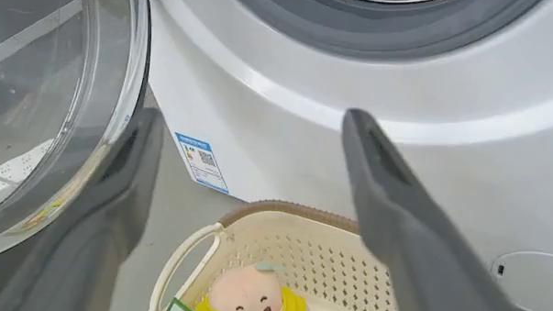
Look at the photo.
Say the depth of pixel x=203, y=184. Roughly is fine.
roughly 30in

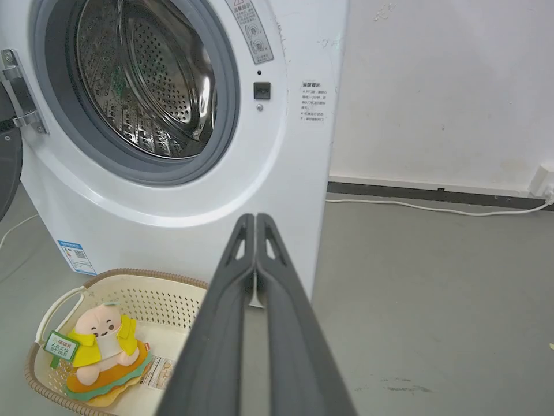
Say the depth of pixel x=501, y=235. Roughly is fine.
roughly 34in

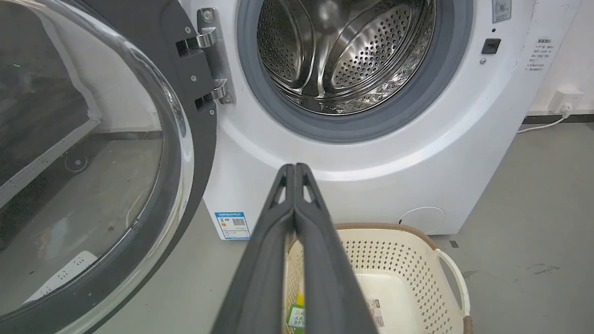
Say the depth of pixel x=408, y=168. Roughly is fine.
roughly 18in

